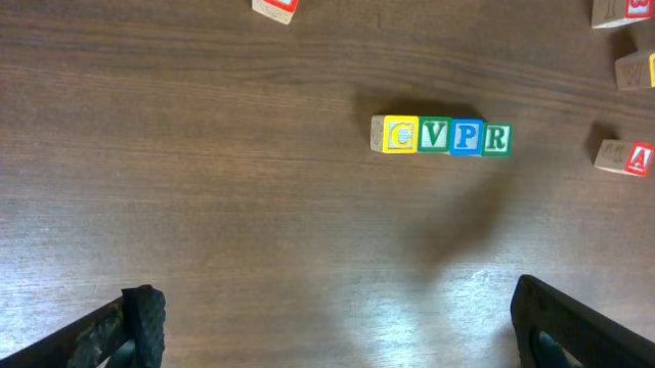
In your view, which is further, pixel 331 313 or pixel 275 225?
pixel 331 313

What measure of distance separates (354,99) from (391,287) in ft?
0.610

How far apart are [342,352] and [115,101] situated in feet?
0.991

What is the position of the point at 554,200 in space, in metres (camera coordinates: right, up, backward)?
(0.243, -0.017, -0.353)

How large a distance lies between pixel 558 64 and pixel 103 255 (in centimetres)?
44.6

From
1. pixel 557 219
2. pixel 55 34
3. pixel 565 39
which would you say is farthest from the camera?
pixel 557 219

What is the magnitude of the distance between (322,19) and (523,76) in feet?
0.656

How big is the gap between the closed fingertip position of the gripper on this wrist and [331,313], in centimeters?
24.4

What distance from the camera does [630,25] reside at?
0.330 meters

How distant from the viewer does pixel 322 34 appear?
0.269 metres

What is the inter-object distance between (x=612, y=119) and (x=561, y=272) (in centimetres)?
17.6

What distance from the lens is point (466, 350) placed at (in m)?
0.368

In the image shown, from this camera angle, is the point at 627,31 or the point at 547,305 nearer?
the point at 547,305

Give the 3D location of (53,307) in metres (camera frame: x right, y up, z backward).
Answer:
(-0.222, -0.099, -0.266)

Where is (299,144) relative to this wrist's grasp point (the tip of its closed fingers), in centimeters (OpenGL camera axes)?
(-2.3, 6.8, -18.8)

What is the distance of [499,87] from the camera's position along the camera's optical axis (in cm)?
31.3

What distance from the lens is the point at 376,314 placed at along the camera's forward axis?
0.333 meters

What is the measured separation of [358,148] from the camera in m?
0.295

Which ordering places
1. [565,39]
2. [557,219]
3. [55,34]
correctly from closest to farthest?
1. [55,34]
2. [565,39]
3. [557,219]

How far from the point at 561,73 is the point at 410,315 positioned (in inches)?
11.24

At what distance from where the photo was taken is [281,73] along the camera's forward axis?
0.269 metres

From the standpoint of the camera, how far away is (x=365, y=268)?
1.052ft

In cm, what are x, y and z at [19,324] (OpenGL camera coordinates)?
(-24.5, -11.2, -26.3)

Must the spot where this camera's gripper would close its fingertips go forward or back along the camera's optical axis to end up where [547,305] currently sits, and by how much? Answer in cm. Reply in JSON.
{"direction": "back", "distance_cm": 2.0}

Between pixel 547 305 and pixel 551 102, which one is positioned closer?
pixel 547 305

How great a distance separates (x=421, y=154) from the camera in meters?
0.309

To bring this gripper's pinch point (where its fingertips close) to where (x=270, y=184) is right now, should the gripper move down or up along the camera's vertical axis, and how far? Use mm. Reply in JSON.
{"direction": "up", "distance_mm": 34}
